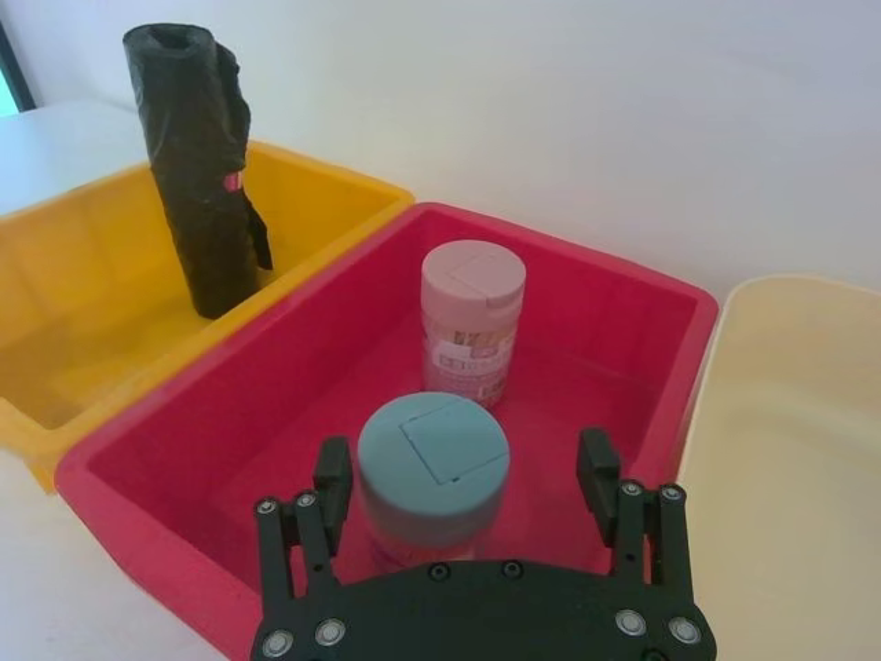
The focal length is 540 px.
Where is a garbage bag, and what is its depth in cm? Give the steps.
Location: (194, 110)
Endpoints: (154, 177), (244, 157)
Size in the image = √((244 - 154)² + (177 - 157)²) = 92 px
Actual size ≈ 4.8 cm
Distance from the camera = focal length · actual size / size in the image = 540 · 4.8 / 92 = 28.2 cm
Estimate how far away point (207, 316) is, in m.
0.349
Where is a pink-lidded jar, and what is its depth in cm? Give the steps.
Location: (472, 278)
Endpoints: (422, 315), (515, 328)
Size in the image = √((515 - 422)² + (328 - 315)²) = 94 px
Actual size ≈ 4.5 cm
Distance from the camera = focal length · actual size / size in the image = 540 · 4.5 / 94 = 25.9 cm
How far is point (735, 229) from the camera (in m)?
0.343
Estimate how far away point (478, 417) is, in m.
0.185
